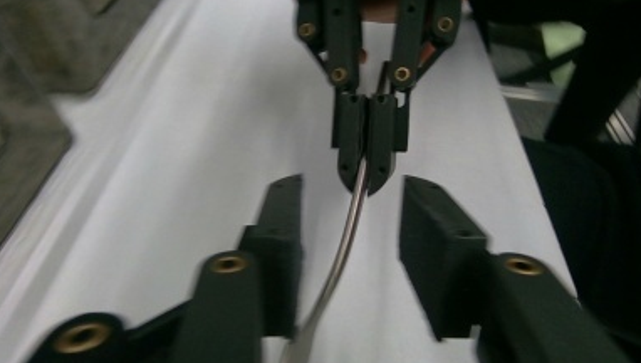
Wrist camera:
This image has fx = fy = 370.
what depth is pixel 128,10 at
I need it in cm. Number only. 25.4
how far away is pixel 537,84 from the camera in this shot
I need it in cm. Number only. 122.5
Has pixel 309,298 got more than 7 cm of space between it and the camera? Yes
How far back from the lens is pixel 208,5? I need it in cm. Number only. 29.7
